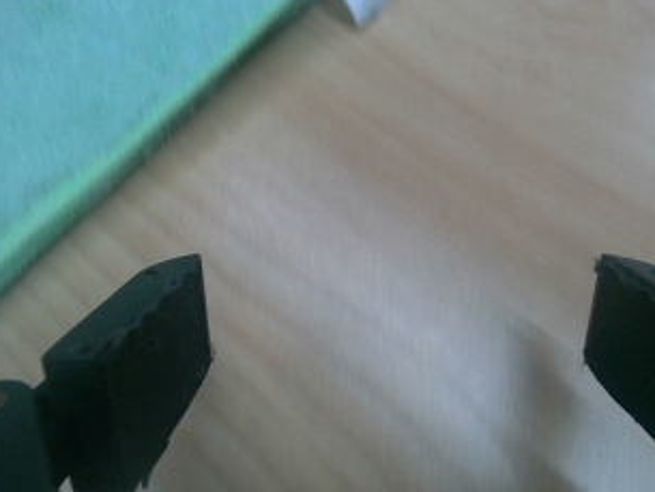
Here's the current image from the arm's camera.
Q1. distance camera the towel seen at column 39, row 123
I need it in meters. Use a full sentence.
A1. Measured from the camera, the towel seen at column 39, row 123 is 0.163 m away.

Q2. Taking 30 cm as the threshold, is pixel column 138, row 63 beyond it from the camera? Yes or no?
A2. No.

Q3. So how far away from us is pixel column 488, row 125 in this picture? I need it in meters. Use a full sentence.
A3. The camera sees pixel column 488, row 125 at a depth of 0.147 m.

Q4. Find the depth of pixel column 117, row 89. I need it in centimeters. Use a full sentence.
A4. The estimated depth of pixel column 117, row 89 from the camera is 16.7 cm.

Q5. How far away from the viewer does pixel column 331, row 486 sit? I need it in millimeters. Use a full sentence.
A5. Pixel column 331, row 486 sits 105 mm from the camera.

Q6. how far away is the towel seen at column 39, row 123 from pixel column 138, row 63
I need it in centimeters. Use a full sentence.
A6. The distance separating pixel column 138, row 63 and the towel seen at column 39, row 123 is roughly 3.9 cm.

